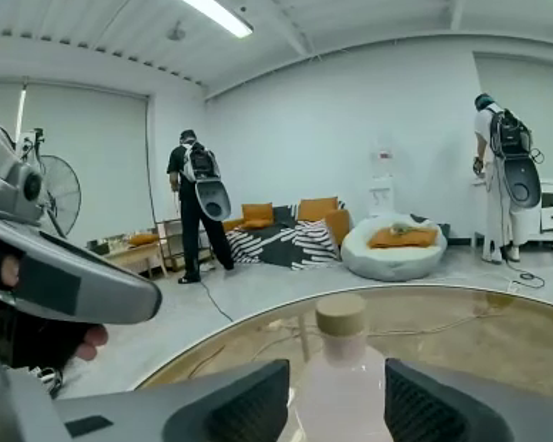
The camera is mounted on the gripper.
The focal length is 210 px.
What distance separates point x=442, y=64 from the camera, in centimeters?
178.2 cm.

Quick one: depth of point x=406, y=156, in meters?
2.124 m.

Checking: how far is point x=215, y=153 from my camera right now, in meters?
3.555 m.

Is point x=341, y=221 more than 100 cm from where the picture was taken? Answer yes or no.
Yes.

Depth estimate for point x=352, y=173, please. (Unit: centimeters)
248.7 cm.

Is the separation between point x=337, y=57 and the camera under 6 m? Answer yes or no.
Yes.

